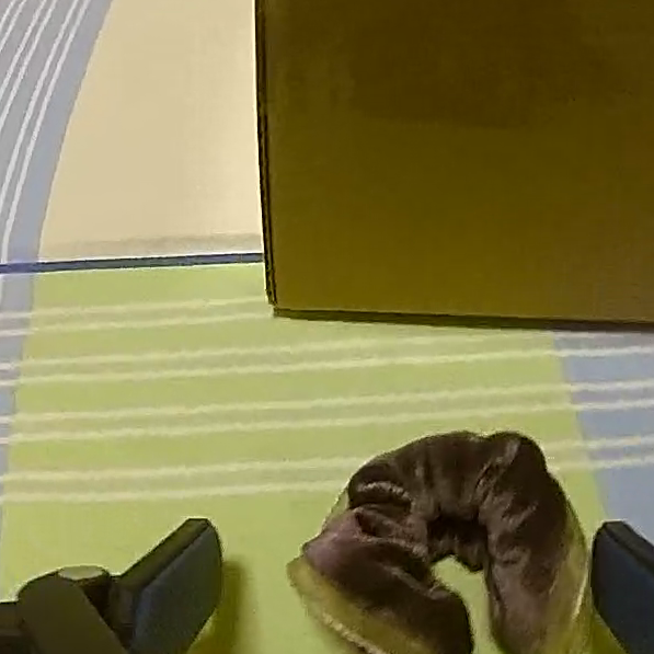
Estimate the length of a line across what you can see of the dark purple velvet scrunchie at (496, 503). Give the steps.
True span ≈ 5.3 cm
Edge pixels: (325, 631), (577, 516)
Apparent span = √((577 − 325)² + (631 − 516)²) = 277 px
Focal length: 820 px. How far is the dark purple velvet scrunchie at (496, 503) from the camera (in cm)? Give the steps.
Distance from the camera = focal length × true span / apparent span = 820 × 5.3 / 277 = 15.7 cm
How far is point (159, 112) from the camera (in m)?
0.264
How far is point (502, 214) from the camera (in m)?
0.188
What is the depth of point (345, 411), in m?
0.205
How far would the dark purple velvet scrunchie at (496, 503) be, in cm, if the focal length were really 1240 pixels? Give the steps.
Distance from the camera = focal length × true span / apparent span = 1240 × 5.3 / 277 = 23.7 cm
